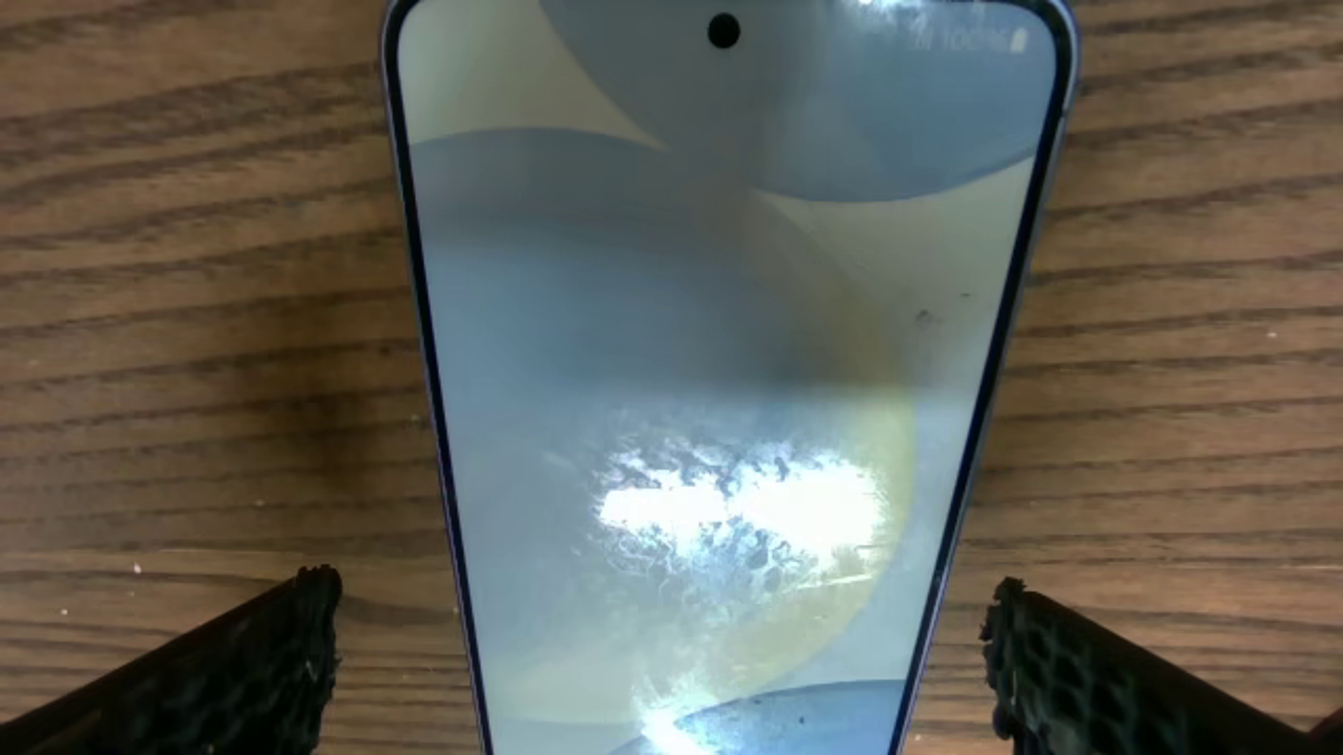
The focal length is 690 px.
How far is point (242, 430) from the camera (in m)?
0.105
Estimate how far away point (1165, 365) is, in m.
0.096
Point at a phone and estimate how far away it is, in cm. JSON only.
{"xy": [725, 181], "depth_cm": 7.8}
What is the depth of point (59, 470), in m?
0.109
